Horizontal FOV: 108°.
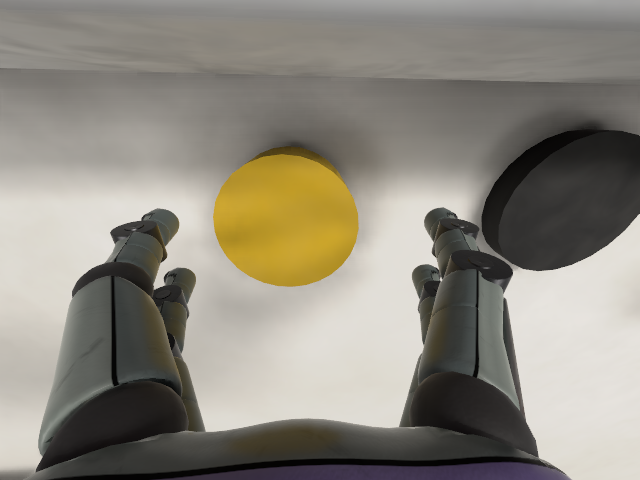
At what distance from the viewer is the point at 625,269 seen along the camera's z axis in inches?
9.93

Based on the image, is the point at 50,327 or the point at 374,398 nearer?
the point at 50,327

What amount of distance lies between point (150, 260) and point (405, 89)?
0.610 ft

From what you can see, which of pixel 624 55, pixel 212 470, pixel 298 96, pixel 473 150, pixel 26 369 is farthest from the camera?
pixel 26 369

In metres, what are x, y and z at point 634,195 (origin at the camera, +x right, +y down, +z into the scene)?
(0.246, -0.035, 0.183)

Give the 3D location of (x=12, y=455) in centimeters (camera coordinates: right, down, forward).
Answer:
(-49.3, 34.5, 37.4)

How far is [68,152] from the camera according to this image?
0.573 feet

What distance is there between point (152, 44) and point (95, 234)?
0.652ft

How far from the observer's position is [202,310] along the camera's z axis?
0.252 m

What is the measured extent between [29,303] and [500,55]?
0.414 metres

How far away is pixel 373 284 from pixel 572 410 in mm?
458

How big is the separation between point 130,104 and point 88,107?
2.9 cm

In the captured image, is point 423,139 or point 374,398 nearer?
point 423,139

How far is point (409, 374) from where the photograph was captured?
32.2 centimetres

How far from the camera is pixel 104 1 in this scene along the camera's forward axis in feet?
0.181

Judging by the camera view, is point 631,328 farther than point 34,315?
Yes

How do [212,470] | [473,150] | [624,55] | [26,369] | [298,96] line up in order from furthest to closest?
[26,369]
[473,150]
[298,96]
[624,55]
[212,470]

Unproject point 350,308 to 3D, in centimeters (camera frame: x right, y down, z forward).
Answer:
(3.4, 7.6, 26.0)

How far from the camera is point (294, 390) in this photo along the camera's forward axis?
0.327 metres

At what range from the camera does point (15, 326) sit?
0.250 meters

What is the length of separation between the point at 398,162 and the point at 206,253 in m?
0.189

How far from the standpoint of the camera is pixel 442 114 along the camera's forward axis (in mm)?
174

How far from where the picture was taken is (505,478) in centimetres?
2.7
